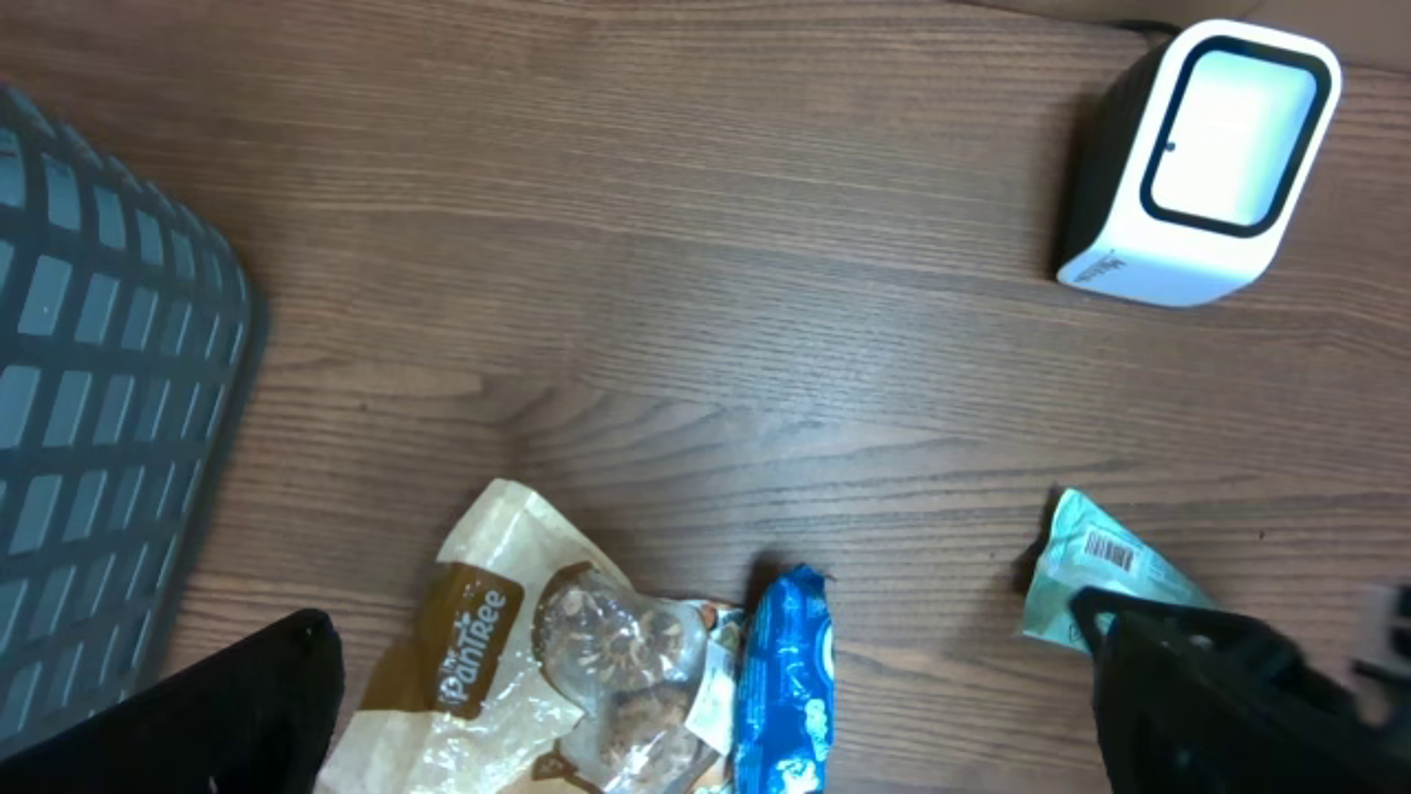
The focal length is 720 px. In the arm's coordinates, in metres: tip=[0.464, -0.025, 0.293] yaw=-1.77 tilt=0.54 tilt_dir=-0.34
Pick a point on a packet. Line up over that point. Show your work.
Packet: pixel (552, 691)
Spot straight below the gripper: (660, 502)
Error right in the image ≈ -0.052 m
Error up in the image ≈ -0.089 m
Image right, in the arm's axes = (cos(yaw), sin(yaw)) = (cos(-1.77), sin(-1.77)) = (-0.198, -0.980)
Image up, in the arm's axes = (-sin(yaw), cos(yaw)) = (0.980, -0.198)
Move = error right · image right + error up · image up = -0.052 · (-0.198, -0.980) + (-0.089) · (0.980, -0.198) = (-0.077, 0.069) m
Target = tip + move = (0.464, -0.025) + (-0.077, 0.069) = (0.387, 0.044) m
Distance to move = √((-0.077)² + 0.069²) = 0.103 m
Lined up before the move (within 0.02 m)? 0.103 ≥ 0.02, so no
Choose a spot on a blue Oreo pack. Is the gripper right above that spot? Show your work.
Blue Oreo pack: pixel (785, 680)
Spot straight below the gripper: (660, 502)
Error right in the image ≈ 0.061 m
Error up in the image ≈ -0.084 m
Image right, in the arm's axes = (cos(yaw), sin(yaw)) = (cos(-1.77), sin(-1.77)) = (-0.198, -0.980)
Image up, in the arm's axes = (-sin(yaw), cos(yaw)) = (0.980, -0.198)
Move = error right · image right + error up · image up = 0.061 · (-0.198, -0.980) + (-0.084) · (0.980, -0.198) = (-0.094, -0.043) m
Target = tip + move = (0.464, -0.025) + (-0.094, -0.043) = (0.370, -0.068) m
Distance to move = √((-0.094)² + (-0.043)²) = 0.103 m
Lined up (within 0.02 m)? 0.103 ≥ 0.02, so no
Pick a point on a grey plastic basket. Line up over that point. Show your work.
Grey plastic basket: pixel (128, 301)
Spot straight below the gripper: (660, 502)
Error right in the image ≈ -0.205 m
Error up in the image ≈ 0.082 m
Image right, in the arm's axes = (cos(yaw), sin(yaw)) = (cos(-1.77), sin(-1.77)) = (-0.198, -0.980)
Image up, in the arm's axes = (-sin(yaw), cos(yaw)) = (0.980, -0.198)
Move = error right · image right + error up · image up = -0.205 · (-0.198, -0.980) + 0.082 · (0.980, -0.198) = (0.121, 0.185) m
Target = tip + move = (0.464, -0.025) + (0.121, 0.185) = (0.585, 0.160) m
Distance to move = √(0.121² + 0.185²) = 0.221 m
Lined up before the move (within 0.02 m)? 0.221 ≥ 0.02, so no
